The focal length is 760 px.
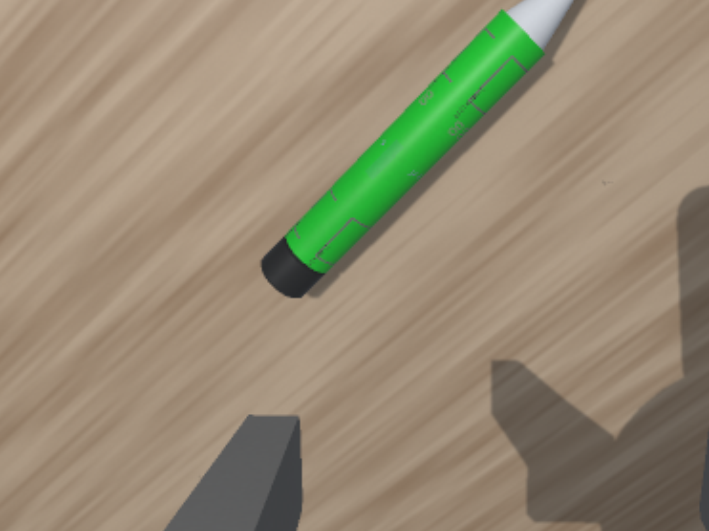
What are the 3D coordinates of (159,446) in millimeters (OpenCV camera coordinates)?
(-59, 55, 239)

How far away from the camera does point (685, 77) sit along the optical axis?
18.3cm

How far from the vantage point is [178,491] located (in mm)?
245

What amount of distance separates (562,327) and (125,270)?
0.405 feet

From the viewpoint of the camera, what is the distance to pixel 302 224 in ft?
0.641

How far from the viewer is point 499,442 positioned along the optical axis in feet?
0.752

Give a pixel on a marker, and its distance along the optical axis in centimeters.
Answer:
[421,136], 18.0 centimeters

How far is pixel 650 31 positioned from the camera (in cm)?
18.0

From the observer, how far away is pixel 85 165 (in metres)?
0.206

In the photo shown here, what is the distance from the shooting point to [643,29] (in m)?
0.180

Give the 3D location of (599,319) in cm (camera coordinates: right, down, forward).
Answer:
(6.9, 1.6, 21.1)

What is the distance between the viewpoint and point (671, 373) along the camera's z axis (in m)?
0.216
